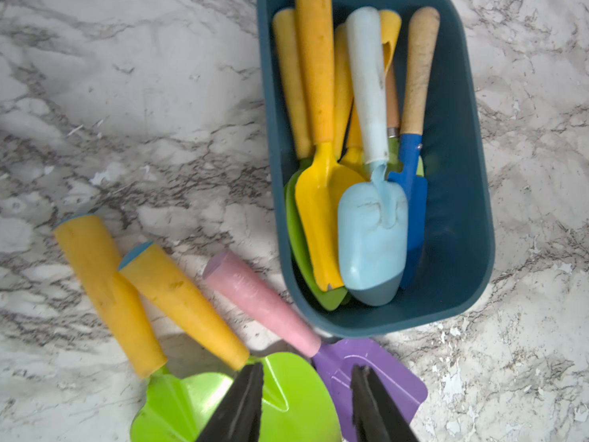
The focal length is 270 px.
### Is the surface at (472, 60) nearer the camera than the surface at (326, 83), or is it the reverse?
the surface at (326, 83)

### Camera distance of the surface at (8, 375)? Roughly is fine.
170mm

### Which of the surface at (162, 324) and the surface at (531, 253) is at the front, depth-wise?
the surface at (162, 324)

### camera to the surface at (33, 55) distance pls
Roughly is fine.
192mm

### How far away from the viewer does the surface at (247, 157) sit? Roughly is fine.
221mm

